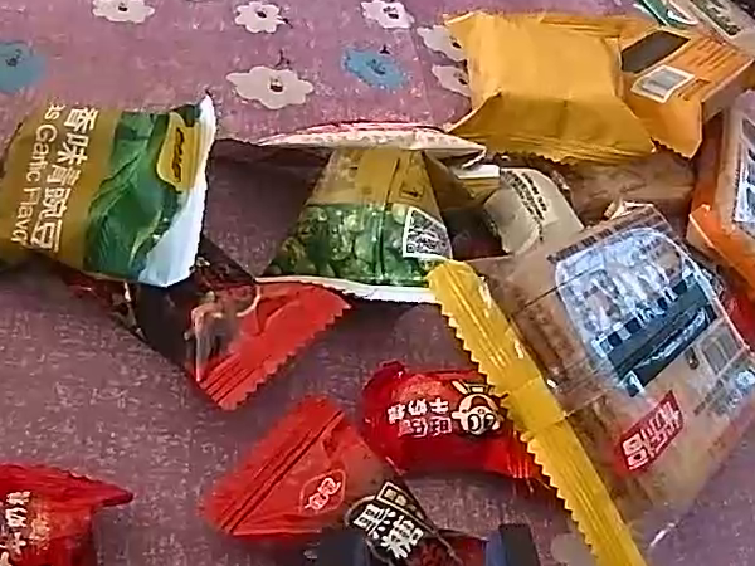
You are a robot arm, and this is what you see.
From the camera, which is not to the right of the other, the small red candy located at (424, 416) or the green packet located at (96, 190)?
the green packet
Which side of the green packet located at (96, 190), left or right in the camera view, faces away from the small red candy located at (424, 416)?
left
